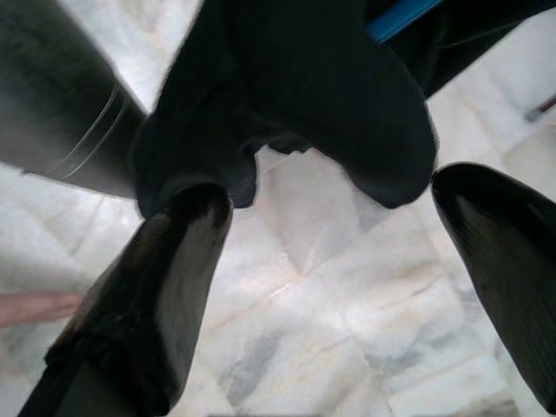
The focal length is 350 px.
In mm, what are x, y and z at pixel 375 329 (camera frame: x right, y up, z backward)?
(225, -286, -804)

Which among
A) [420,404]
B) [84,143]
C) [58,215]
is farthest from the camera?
[420,404]

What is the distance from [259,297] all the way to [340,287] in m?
0.181

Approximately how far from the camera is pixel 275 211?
2.491 ft

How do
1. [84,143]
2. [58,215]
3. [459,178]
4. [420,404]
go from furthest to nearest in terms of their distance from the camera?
1. [420,404]
2. [58,215]
3. [84,143]
4. [459,178]

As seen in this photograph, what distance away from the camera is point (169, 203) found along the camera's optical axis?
0.256ft

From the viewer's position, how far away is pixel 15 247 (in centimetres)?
68.2

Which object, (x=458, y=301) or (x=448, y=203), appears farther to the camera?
(x=458, y=301)

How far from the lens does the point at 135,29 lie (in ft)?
2.213

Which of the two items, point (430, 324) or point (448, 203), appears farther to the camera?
point (430, 324)

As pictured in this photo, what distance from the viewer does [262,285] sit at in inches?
29.85

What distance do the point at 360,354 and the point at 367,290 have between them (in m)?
0.150

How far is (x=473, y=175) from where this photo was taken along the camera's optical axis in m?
0.087

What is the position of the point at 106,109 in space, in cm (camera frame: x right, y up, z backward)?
(-9.1, 5.1, -18.4)

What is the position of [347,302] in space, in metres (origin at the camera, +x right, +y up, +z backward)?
(0.155, -0.219, -0.787)

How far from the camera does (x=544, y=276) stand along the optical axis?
0.210ft

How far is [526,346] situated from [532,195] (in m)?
0.031

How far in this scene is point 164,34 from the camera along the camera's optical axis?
0.684 meters

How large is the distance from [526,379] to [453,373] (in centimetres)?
94.3

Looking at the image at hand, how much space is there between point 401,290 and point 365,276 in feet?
0.323

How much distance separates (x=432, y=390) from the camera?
842 mm

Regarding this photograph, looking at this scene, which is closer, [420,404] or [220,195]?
[220,195]

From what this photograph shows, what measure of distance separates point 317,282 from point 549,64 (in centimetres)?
78.9
